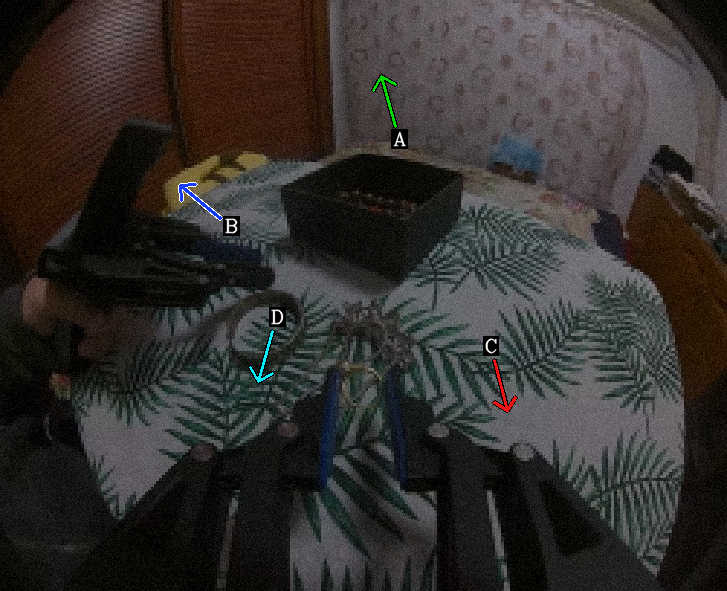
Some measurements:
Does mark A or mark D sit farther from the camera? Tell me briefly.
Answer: Mark A.
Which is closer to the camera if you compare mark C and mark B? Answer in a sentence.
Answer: That would be mark C.
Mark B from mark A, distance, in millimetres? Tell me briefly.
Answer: Just about 1891 mm.
